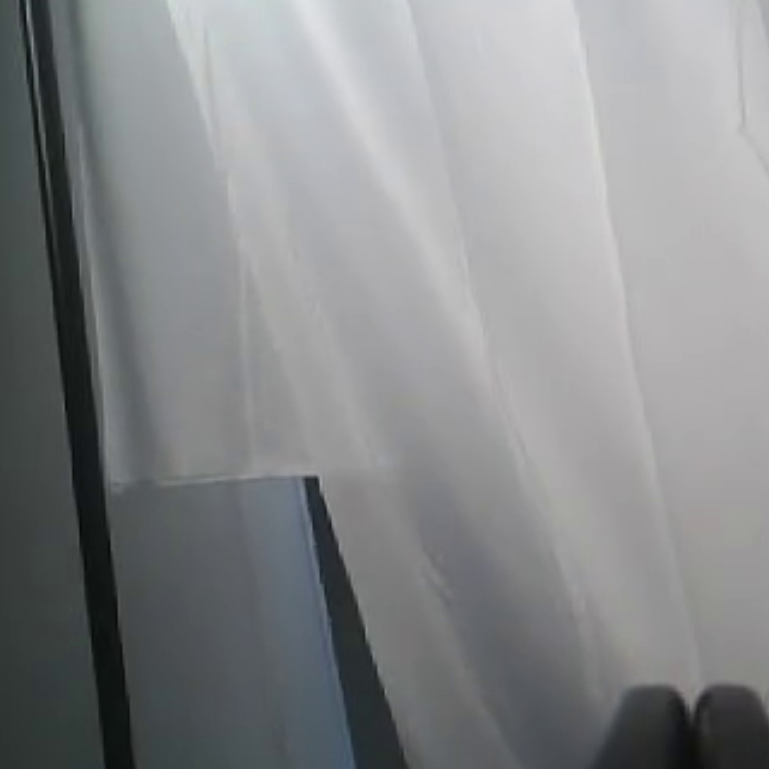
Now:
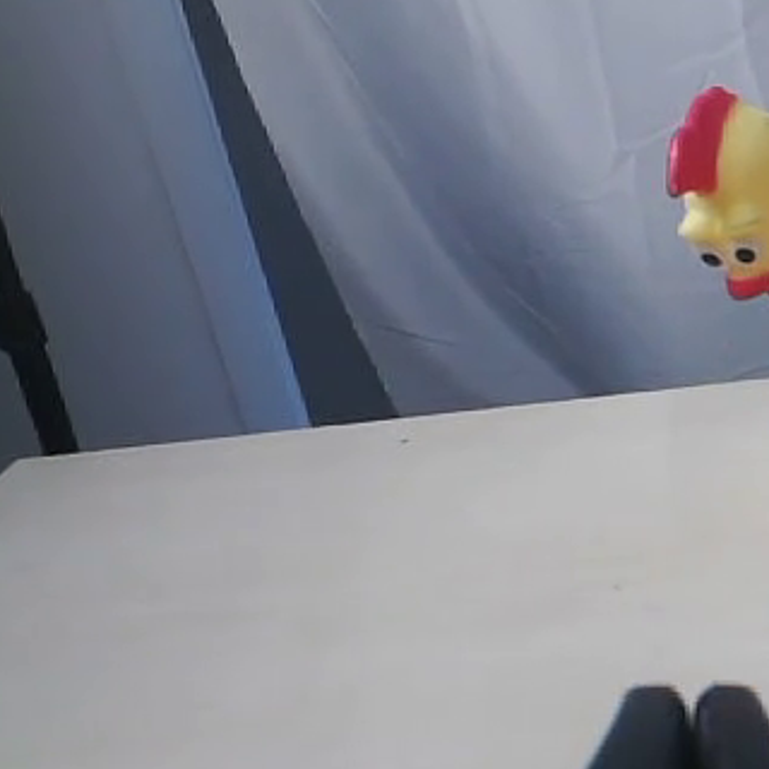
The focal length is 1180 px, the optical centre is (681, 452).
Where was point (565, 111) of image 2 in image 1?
[660, 672]
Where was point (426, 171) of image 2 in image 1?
[529, 727]
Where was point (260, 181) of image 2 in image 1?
[373, 737]
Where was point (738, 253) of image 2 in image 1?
out of view
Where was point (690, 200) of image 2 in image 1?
out of view
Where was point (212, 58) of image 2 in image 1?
[344, 630]
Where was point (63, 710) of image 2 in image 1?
out of view
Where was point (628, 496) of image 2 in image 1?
out of view
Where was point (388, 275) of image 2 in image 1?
out of view
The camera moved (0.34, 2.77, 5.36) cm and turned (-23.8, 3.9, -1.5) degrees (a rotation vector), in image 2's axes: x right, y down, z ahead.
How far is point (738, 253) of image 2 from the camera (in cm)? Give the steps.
Same point in image 1: out of view, so can't triangulate
Depth ≈ 34.3 cm
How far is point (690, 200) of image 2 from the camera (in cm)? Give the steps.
Same point in image 1: out of view, so can't triangulate
Depth ≈ 33.6 cm
